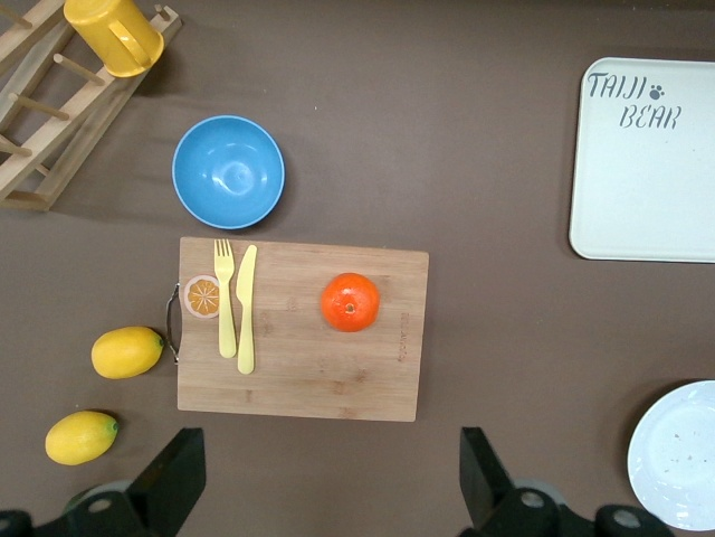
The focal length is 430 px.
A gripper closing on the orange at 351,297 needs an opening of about 72 millimeters.
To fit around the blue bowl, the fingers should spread 134 millimeters.
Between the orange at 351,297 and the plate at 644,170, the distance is 444 millimeters.
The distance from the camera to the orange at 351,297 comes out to 525 millimeters.
